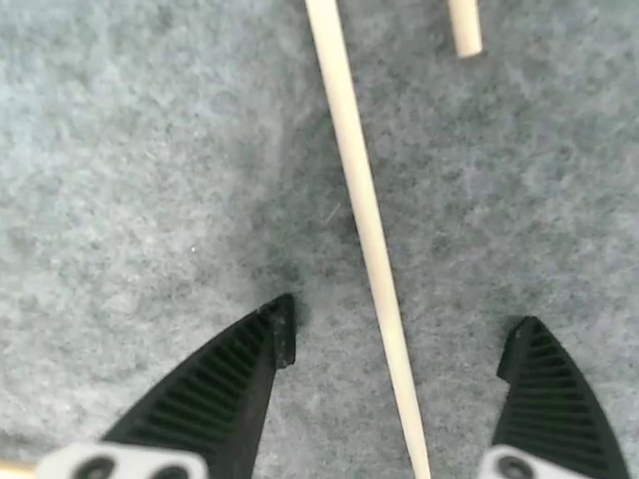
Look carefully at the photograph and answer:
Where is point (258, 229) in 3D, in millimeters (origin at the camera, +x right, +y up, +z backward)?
(-18, 3, -109)

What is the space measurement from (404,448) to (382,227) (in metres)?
0.07

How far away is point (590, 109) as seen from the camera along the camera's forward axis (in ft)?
0.32

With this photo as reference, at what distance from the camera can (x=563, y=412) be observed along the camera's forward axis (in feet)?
0.29

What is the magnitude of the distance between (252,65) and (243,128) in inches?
0.53

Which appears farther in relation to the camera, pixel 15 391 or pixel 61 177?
pixel 15 391

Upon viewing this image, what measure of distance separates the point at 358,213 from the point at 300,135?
0.87 inches

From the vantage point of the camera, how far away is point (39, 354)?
12.4 cm

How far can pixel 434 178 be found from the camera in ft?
0.34

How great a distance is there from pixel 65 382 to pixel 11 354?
16 millimetres

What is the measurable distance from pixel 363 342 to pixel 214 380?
1.73 inches

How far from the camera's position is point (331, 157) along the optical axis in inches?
4.02

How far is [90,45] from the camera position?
0.10 meters

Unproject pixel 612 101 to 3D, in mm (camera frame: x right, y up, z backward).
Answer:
(60, 29, -96)

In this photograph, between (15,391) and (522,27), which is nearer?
(522,27)

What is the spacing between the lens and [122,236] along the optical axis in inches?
4.43

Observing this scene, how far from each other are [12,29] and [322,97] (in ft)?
0.23

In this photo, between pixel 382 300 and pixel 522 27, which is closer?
pixel 522 27

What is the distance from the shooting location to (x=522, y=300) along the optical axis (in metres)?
0.11

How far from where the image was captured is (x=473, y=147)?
0.329 ft

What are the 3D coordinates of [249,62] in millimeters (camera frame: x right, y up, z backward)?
(-17, 38, -97)
